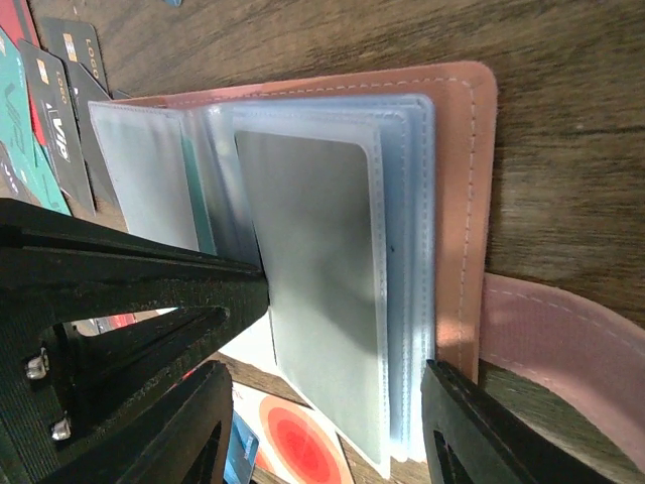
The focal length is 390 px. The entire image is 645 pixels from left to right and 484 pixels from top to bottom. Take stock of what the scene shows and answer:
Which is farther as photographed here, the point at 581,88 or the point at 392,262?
the point at 392,262

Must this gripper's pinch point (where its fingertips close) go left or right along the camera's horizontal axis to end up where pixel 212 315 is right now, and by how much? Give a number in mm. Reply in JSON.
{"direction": "left", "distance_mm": 36}

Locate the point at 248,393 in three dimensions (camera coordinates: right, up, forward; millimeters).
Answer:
(-33, -70, 182)

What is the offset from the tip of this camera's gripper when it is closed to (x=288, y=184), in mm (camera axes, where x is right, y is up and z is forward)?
(-9, 49, 2)

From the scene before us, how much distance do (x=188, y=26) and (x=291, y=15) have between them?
4.3 centimetres

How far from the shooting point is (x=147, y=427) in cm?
6.2

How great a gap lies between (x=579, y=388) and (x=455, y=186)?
1.89 inches

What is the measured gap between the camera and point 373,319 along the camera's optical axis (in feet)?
0.295

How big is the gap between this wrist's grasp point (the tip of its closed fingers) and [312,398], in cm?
3.8

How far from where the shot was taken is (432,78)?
0.239 feet

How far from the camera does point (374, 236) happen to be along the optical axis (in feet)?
0.269

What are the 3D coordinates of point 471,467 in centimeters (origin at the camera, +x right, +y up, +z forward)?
(2.7, -4.0, 6.9)

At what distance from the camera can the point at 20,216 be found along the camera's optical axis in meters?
0.102

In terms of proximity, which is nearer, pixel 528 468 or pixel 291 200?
pixel 528 468

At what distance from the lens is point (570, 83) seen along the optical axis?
6.1 cm

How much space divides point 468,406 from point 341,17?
0.267 ft

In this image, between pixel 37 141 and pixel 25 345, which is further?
pixel 37 141

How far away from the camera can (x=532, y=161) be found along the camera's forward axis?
6.9 cm

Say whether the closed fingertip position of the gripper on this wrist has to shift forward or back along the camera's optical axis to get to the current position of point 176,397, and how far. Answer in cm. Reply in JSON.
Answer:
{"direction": "back", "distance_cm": 2.3}

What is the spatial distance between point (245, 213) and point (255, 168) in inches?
0.74

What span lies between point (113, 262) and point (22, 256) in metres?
0.018

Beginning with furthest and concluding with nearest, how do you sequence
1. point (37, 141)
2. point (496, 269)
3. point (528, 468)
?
1. point (37, 141)
2. point (496, 269)
3. point (528, 468)

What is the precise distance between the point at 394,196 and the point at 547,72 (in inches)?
1.27

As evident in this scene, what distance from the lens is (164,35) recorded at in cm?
12.5

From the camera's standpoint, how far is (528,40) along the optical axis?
0.206 ft

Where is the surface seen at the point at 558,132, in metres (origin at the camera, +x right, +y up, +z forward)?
(0.040, 0.018, 0.065)

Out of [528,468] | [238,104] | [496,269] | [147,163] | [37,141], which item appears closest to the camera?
[528,468]
